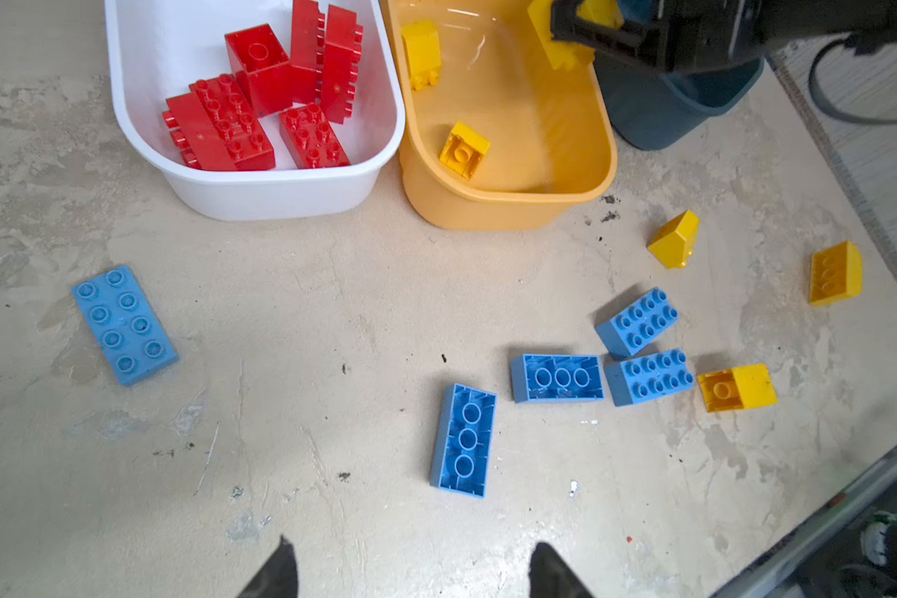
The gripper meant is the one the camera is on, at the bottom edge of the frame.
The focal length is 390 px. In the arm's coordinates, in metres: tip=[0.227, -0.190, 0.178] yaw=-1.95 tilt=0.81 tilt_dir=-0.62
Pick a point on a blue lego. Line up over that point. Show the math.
Blue lego: pixel (111, 299)
Spot straight below the gripper: (345, 507)
Error right in the picture ~ -0.145 m
Error up in the picture ~ 0.113 m
Picture right, in the arm's axes = (cos(yaw), sin(yaw)) = (cos(-1.95), sin(-1.95)) = (-0.370, -0.929)
Picture up, in the arm's axes = (-sin(yaw), cos(yaw)) = (0.929, -0.370)
Move = error right * picture right + error up * picture up = -0.145 * (-0.370, -0.929) + 0.113 * (0.929, -0.370) = (0.159, 0.093) m
New position = tip + move = (0.227, -0.190) + (0.159, 0.093) = (0.386, -0.097) m
Distance to move = sqrt(0.159**2 + 0.093**2) = 0.184 m
Already lined up (within 0.02 m)? 0.184 >= 0.02, so no
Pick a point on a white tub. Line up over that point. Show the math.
White tub: pixel (165, 35)
Spot straight below the gripper: (345, 507)
Error right in the picture ~ -0.151 m
Error up in the picture ~ 0.313 m
Picture right, in the arm's axes = (cos(yaw), sin(yaw)) = (cos(-1.95), sin(-1.95)) = (-0.370, -0.929)
Picture up, in the arm's axes = (-sin(yaw), cos(yaw)) = (0.929, -0.370)
Move = error right * picture right + error up * picture up = -0.151 * (-0.370, -0.929) + 0.313 * (0.929, -0.370) = (0.347, 0.024) m
New position = tip + move = (0.227, -0.190) + (0.347, 0.024) = (0.574, -0.166) m
Distance to move = sqrt(0.347**2 + 0.024**2) = 0.348 m
Already lined up (within 0.02 m)? 0.348 >= 0.02, so no
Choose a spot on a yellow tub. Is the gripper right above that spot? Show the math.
Yellow tub: pixel (533, 107)
Spot straight below the gripper: (345, 507)
Error right in the picture ~ 0.158 m
Error up in the picture ~ 0.324 m
Picture right, in the arm's axes = (cos(yaw), sin(yaw)) = (cos(-1.95), sin(-1.95)) = (-0.370, -0.929)
Picture up, in the arm's axes = (-sin(yaw), cos(yaw)) = (0.929, -0.370)
Move = error right * picture right + error up * picture up = 0.158 * (-0.370, -0.929) + 0.324 * (0.929, -0.370) = (0.243, -0.267) m
New position = tip + move = (0.227, -0.190) + (0.243, -0.267) = (0.470, -0.457) m
Distance to move = sqrt(0.243**2 + (-0.267)**2) = 0.361 m
Lined up (within 0.02 m)? 0.361 >= 0.02, so no
